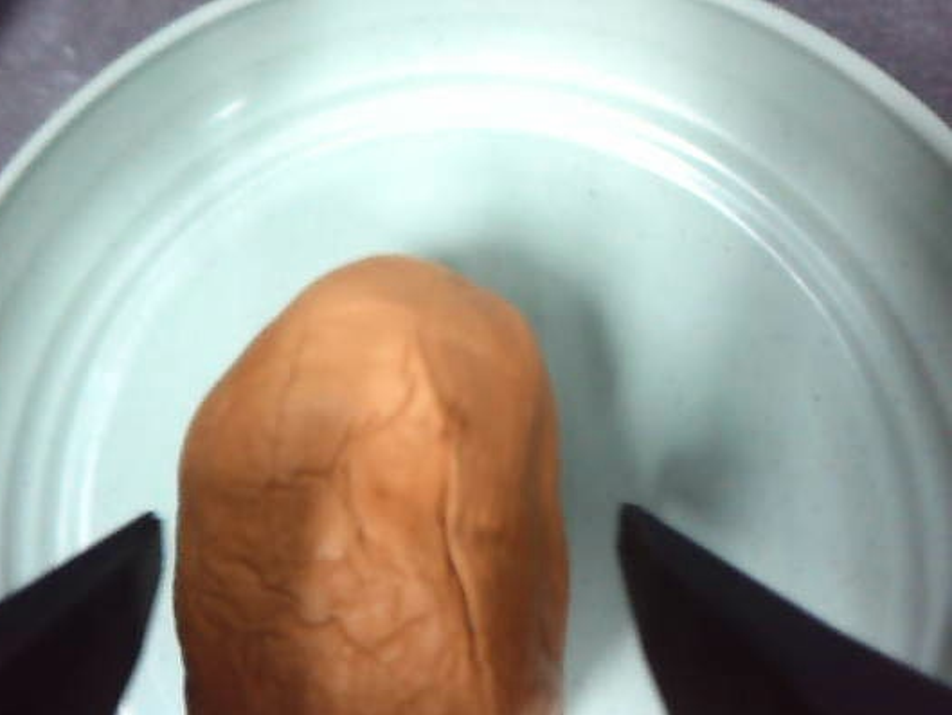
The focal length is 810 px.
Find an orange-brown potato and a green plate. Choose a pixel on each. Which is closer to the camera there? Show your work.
Orange-brown potato: at (373, 555), depth ≈ 9.1 cm
Green plate: at (702, 191), depth ≈ 14.1 cm
Comparison: 9.1 < 14.1
Closer to the camera: orange-brown potato
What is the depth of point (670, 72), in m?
0.137
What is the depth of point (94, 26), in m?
0.184
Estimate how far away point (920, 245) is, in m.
0.124
